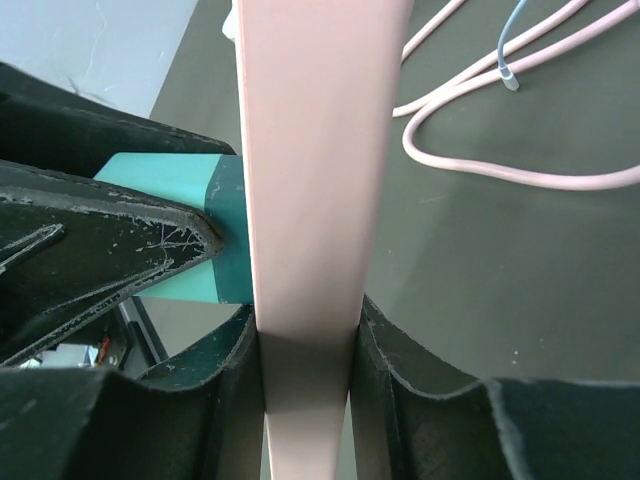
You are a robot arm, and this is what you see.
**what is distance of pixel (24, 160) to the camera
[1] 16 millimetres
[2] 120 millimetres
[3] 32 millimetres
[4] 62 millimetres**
[2] 120 millimetres

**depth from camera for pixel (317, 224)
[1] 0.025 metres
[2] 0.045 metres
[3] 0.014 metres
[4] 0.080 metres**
[4] 0.080 metres

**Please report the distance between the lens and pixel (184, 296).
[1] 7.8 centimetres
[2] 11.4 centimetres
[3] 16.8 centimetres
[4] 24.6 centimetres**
[2] 11.4 centimetres

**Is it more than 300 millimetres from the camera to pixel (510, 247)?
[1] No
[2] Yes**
[1] No

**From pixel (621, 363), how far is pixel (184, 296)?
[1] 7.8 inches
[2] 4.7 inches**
[1] 7.8 inches

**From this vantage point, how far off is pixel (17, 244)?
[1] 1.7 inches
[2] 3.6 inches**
[2] 3.6 inches

